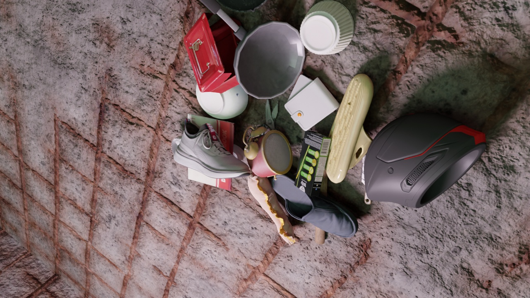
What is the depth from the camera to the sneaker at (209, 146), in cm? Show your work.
Opposite edges: (173, 139), (250, 173)
True span across the line of sight ~ 22.7 cm
Apparent span = sqrt((250 - 173)**2 + (173 - 139)**2) = 84 px
Focal length ~ 380 px
Depth = focal length * true span / apparent span = 380 * 22.7 / 84 = 102.7 cm
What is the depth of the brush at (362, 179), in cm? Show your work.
Opposite edges: (363, 156), (368, 204)
True span across the line of sight ~ 12.2 cm
Apparent span = sqrt((368 - 363)**2 + (204 - 156)**2) = 48 px
Depth = focal length * true span / apparent span = 380 * 12.2 / 48 = 96.6 cm
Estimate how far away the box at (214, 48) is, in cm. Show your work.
Opposite edges: (203, 12), (228, 89)
True span across the line of sight ~ 19.7 cm
Apparent span = sqrt((228 - 203)**2 + (89 - 12)**2) = 81 px
Depth = focal length * true span / apparent span = 380 * 19.7 / 81 = 92.4 cm
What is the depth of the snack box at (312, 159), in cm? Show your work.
Opposite edges: (318, 133), (306, 194)
True span across the line of sight ~ 15.5 cm
Apparent span = sqrt((318 - 306)**2 + (194 - 133)**2) = 62 px
Depth = focal length * true span / apparent span = 380 * 15.5 / 62 = 95.0 cm
